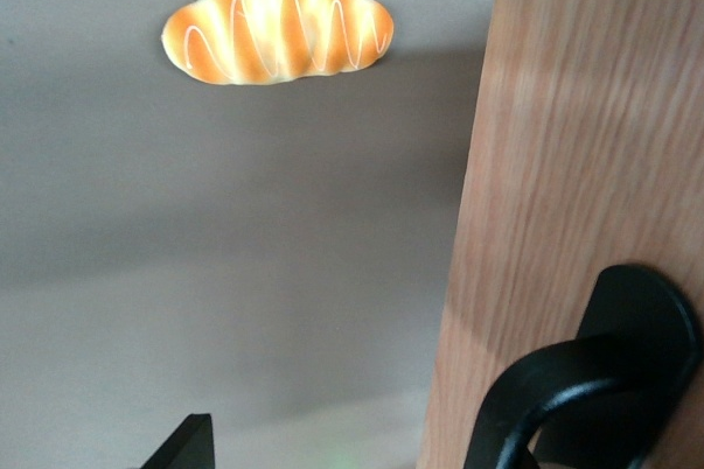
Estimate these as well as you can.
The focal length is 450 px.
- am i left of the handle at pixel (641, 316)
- Yes.
